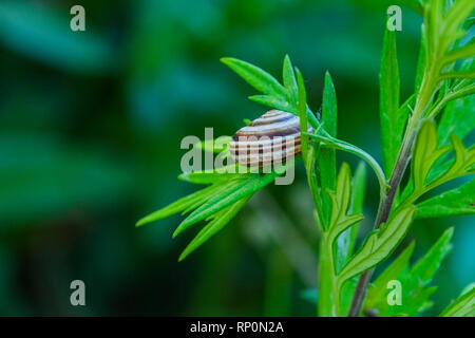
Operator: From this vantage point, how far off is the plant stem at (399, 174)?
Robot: 226 millimetres
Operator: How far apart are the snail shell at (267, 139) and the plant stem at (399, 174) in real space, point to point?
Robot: 34 millimetres
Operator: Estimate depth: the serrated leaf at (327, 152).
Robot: 236 millimetres
